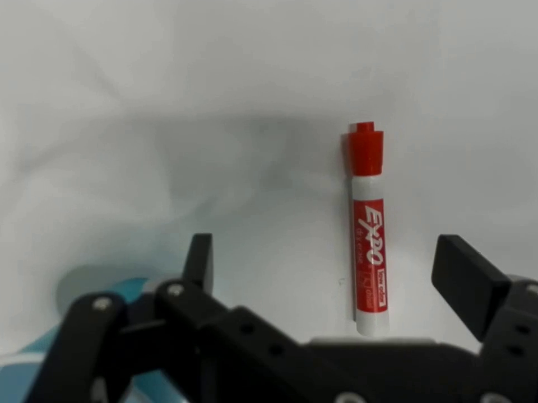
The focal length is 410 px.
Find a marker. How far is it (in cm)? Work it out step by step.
Position in the image: (365, 137)
Edge pixels: (352, 229), (384, 228)
Size in pixels = √((384 − 352)² + (229 − 228)²) = 32 px
Physical size ≈ 1.7 cm
Distance from the camera = focal length × physical size ÷ size in pixels = 410 × 1.7 ÷ 32 = 21.8 cm
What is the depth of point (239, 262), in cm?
24.5
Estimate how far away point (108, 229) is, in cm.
24.6
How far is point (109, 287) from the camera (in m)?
0.25
